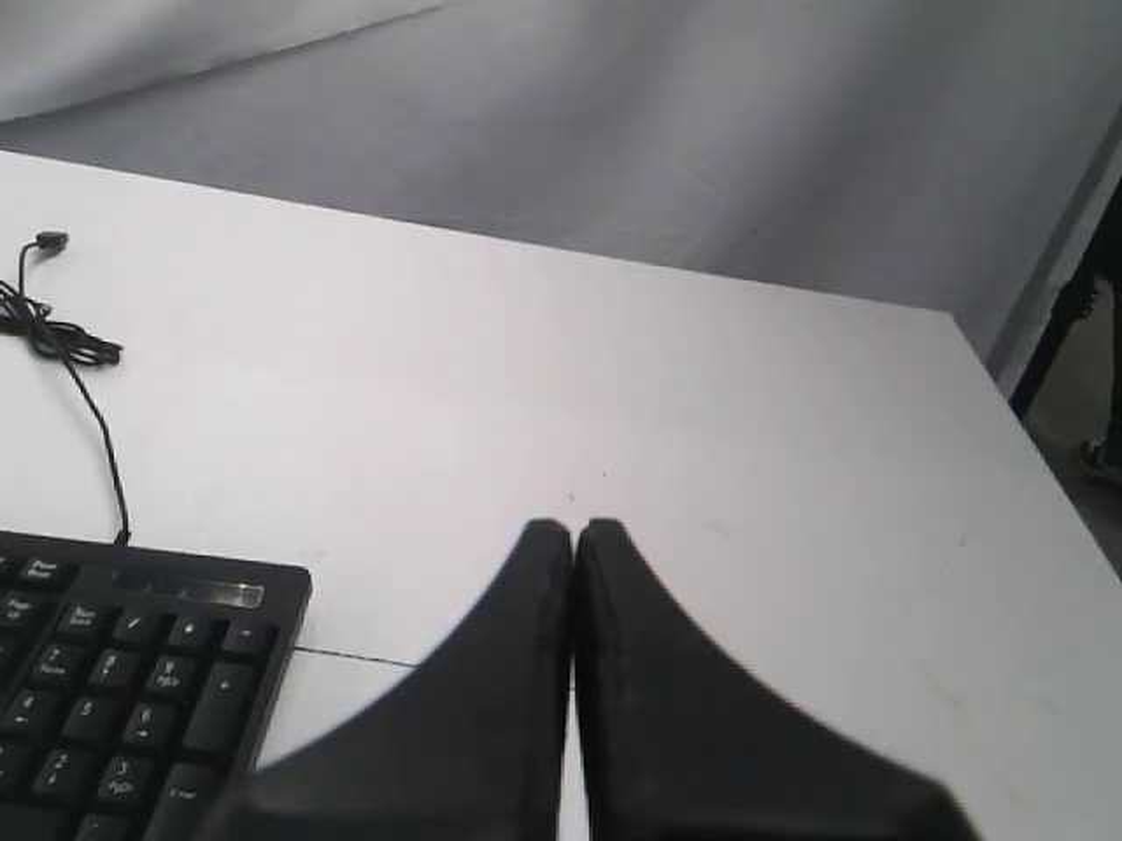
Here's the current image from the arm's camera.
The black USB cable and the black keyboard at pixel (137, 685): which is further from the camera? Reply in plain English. Depth comparison of the black USB cable and the black keyboard at pixel (137, 685): the farther is the black USB cable.
